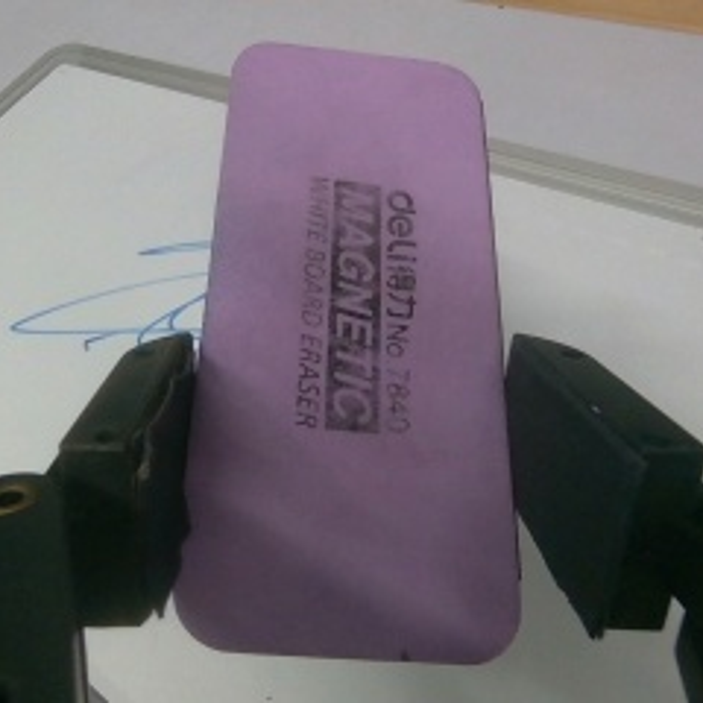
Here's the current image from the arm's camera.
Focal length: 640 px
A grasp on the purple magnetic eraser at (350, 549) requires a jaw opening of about 4.4 cm.
